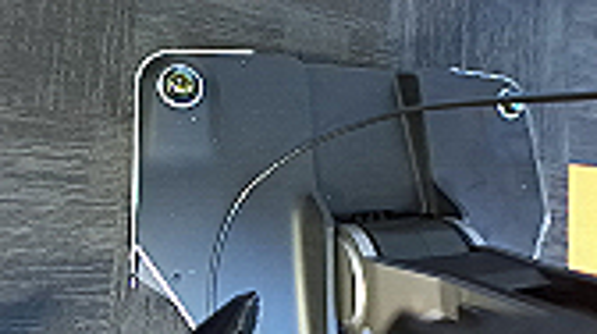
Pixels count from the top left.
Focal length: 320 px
Prompt: From the camera's point of view, is point (90, 15) or point (143, 232) farther away? Return JSON.
Response: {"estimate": "point (90, 15)"}

Prompt: How far into the scene is point (374, 147), counting from the camera in centimetres? Return JSON.
Response: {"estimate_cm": 50.8}

Prompt: Estimate the depth separation of point (193, 37) relative to point (595, 296). [centimetres] Return JSON.
Response: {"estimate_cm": 44.4}

Prompt: What's the camera depth reading for point (47, 136) in centimetres? Return JSON.
Response: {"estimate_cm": 59.6}

Prompt: Estimate the camera's range to point (470, 168). [centimetres] Return JSON.
Response: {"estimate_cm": 51.6}

Prompt: How far apart are point (193, 37) and point (595, 296) in real space, point to point in centimetres? Return JSON.
Response: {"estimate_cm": 72.8}

Prompt: Give the 3D distance separating point (374, 147) and point (47, 136). [centimetres] Return JSON.
Response: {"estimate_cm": 59.9}

Prompt: Find the real distance, not the image one, between point (470, 168) and point (143, 232). [centimetres] Return JSON.
Response: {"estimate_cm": 49.0}

